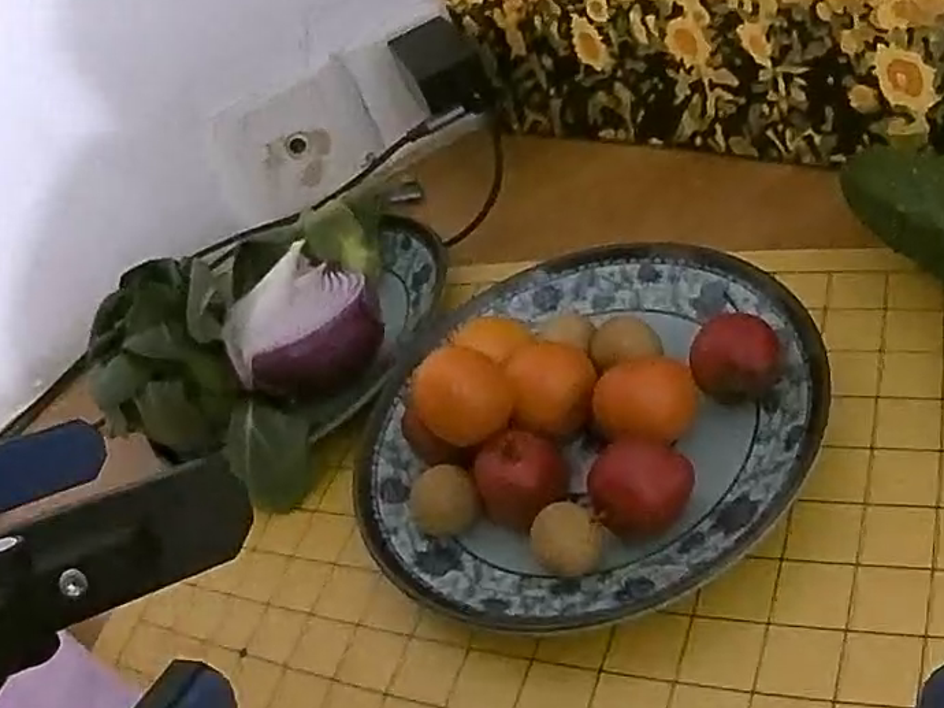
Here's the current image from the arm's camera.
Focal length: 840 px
Q: If your backpack had only a little room left, which would be harder to squeeze in: the small plate at (751,453) or the red apple at (636,485)?
A: the small plate
Q: Shooting from very close at one fixed distance, which of the red apple at (636,485) or the small plate at (751,453) would need more photos stitched together to cover all of it?
A: the small plate
